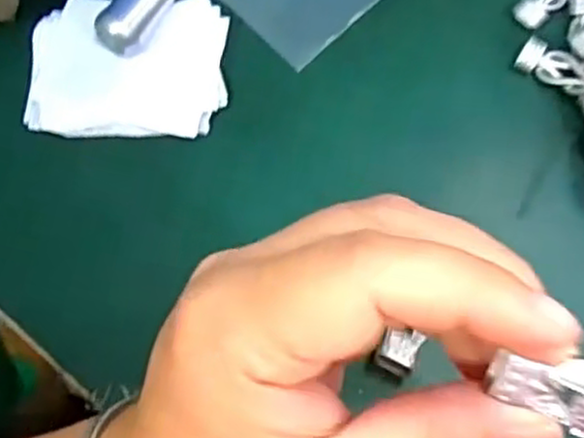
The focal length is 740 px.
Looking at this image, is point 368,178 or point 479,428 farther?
point 368,178

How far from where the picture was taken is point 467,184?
1.033 feet

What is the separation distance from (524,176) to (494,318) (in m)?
0.180

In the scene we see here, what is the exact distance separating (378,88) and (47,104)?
0.144 m

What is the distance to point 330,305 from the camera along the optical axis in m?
0.144

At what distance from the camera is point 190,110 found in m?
0.310

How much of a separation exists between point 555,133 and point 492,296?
0.631 ft

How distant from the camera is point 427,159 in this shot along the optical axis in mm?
318

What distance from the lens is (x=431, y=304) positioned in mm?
144

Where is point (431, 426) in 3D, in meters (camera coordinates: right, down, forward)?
(0.031, 0.046, 0.169)

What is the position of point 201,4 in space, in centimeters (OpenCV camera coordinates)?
(-4.0, -9.6, 32.3)

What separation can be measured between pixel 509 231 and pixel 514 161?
30 millimetres

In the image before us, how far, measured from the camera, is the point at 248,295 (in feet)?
0.499

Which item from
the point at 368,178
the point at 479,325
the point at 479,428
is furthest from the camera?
the point at 368,178

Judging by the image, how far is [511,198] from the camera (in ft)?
1.021

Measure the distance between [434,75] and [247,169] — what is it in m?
0.094

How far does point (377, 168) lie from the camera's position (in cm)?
31.6

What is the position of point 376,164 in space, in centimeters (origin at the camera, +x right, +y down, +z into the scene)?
(3.6, -2.4, 31.7)

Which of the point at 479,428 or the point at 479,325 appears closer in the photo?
the point at 479,325

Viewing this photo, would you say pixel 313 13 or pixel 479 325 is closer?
pixel 479 325

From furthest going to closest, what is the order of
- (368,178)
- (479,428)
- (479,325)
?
(368,178)
(479,428)
(479,325)

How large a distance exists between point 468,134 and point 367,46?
0.060 metres

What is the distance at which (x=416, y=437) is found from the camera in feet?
0.553
